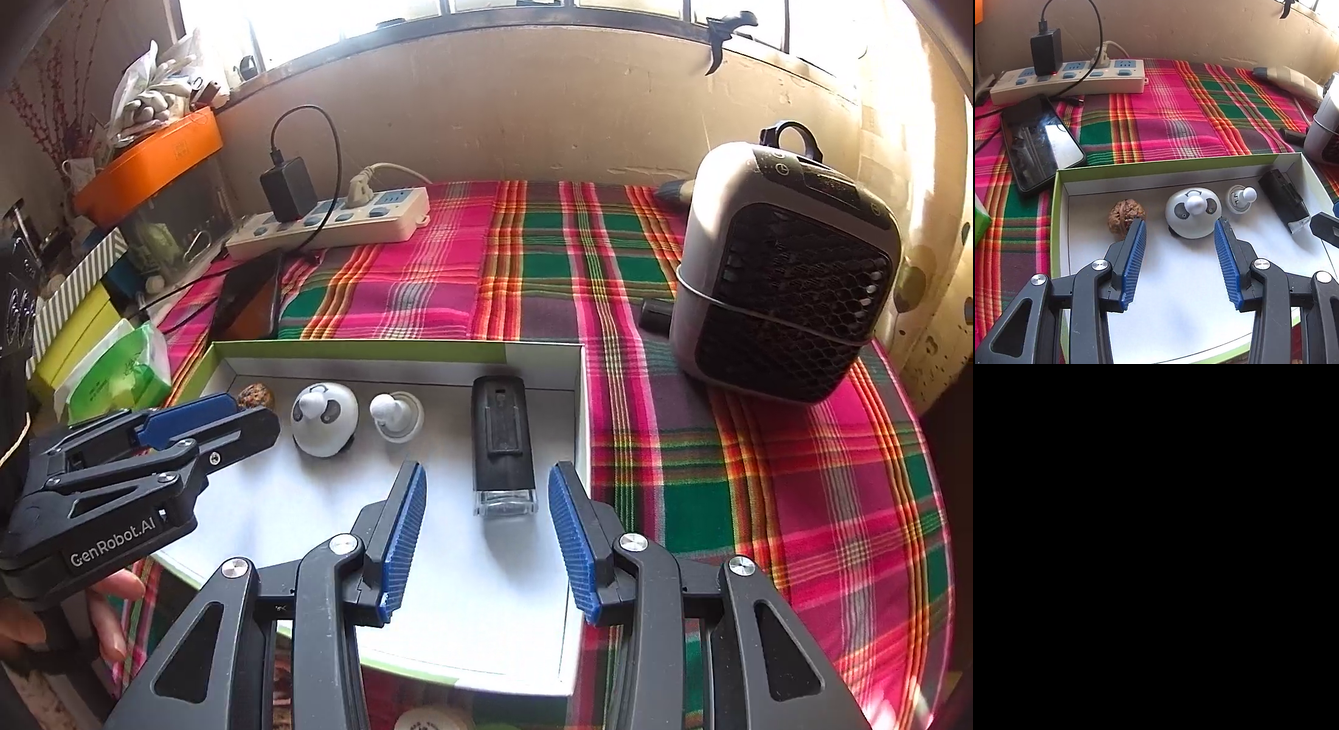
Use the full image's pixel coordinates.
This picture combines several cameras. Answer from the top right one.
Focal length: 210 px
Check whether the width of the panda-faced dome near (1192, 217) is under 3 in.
yep
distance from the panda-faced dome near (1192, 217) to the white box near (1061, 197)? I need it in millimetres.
102 mm
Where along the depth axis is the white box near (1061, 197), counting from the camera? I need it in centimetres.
14.3 cm
